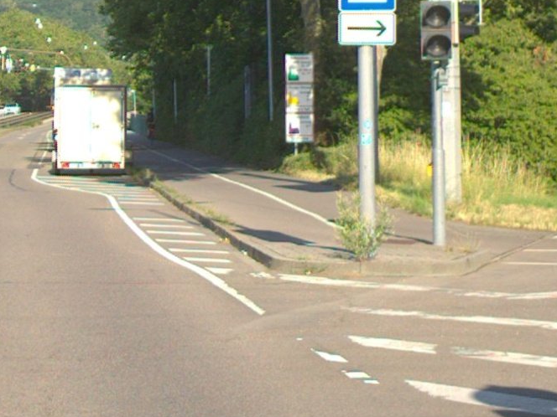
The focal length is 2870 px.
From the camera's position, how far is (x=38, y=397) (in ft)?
57.5

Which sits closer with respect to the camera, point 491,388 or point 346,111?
point 491,388

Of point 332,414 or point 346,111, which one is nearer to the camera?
point 332,414

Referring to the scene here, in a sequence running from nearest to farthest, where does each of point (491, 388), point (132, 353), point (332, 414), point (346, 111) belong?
point (332, 414) < point (491, 388) < point (132, 353) < point (346, 111)

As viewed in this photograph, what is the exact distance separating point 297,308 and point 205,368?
683 centimetres

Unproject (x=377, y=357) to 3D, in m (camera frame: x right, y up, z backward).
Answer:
(0.71, -1.06, -20.72)

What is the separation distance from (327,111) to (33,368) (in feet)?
180

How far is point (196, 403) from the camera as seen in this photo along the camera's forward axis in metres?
17.1

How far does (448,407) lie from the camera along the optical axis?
668 inches

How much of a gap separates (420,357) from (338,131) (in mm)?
53201

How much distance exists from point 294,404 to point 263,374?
6.91 ft

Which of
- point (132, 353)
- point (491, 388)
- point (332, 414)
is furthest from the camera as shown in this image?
point (132, 353)

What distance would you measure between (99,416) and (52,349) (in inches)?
203

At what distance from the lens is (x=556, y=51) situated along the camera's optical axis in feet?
261

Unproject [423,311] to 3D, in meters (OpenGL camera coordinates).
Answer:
(1.31, -0.93, -26.24)

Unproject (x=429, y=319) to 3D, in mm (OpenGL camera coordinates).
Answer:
(1300, -955, -25108)

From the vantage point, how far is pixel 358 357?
2067cm

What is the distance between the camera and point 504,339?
22507 millimetres

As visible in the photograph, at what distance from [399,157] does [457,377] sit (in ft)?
146

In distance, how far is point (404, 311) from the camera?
2623cm

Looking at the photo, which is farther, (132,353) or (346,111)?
(346,111)

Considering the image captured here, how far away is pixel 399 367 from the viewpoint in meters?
19.9

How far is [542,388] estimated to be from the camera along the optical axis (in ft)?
60.1
